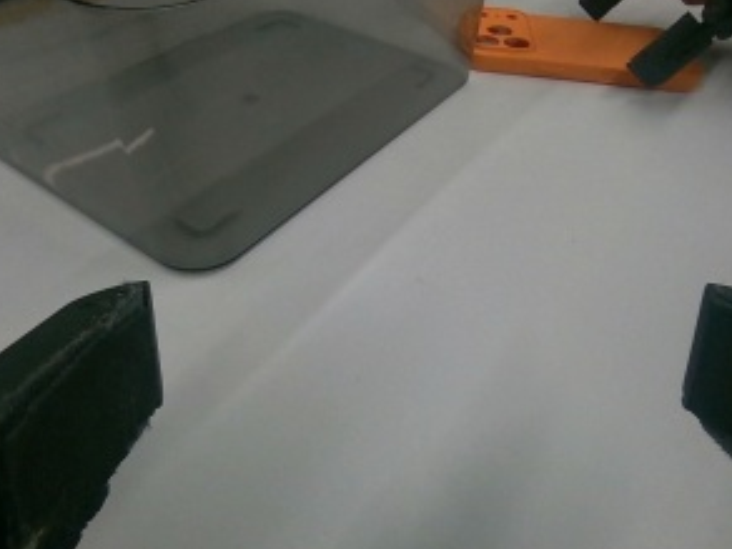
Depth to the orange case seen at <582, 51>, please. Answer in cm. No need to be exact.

34cm

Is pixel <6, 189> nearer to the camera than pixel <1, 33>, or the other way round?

pixel <1, 33>

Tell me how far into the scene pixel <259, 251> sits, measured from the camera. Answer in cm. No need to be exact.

22cm

